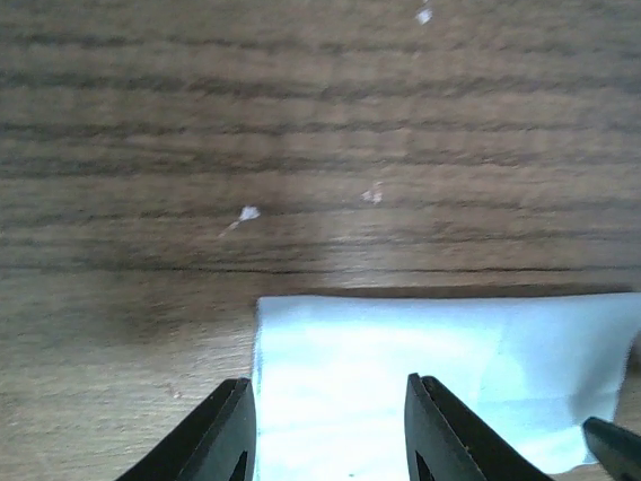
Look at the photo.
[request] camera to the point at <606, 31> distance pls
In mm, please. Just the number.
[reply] 126
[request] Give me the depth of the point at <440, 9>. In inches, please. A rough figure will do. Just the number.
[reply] 4
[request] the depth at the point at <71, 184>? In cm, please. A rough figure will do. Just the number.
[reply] 10
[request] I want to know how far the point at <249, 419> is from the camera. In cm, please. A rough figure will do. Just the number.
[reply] 9
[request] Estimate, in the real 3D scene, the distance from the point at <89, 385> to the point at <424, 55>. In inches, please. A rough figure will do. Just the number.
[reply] 5
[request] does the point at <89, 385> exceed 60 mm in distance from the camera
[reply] Yep.
